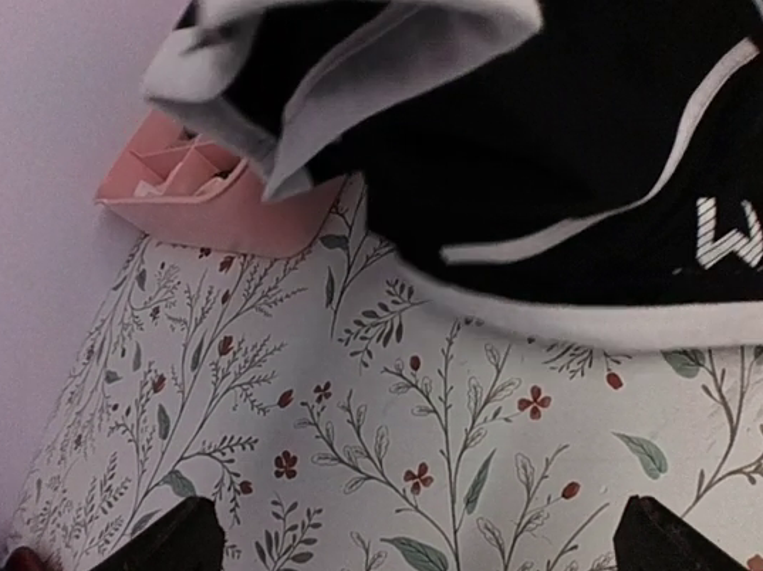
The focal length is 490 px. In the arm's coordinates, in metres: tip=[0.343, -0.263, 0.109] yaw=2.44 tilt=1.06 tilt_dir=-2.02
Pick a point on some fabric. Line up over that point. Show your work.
Fabric: at (218, 367)
Going straight down, the gripper lands at: (527, 540)
Gap right in the image ~ -0.196 m
Gap up in the image ~ 0.111 m
Image right, in the arm's axes = (cos(yaw), sin(yaw)) = (cos(2.44), sin(2.44)) = (-0.764, 0.645)
Image up, in the arm's axes = (-sin(yaw), cos(yaw)) = (-0.645, -0.764)
Move = gap right * image right + gap up * image up = -0.196 * (-0.764, 0.645) + 0.111 * (-0.645, -0.764) = (0.078, -0.211) m
Goal = tip + move = (0.343, -0.263) + (0.078, -0.211) = (0.421, -0.474) m
Distance to move = sqrt(0.078**2 + (-0.211)**2) = 0.225 m
Lined up to begin with (within 0.02 m)? 0.225 >= 0.02, so no
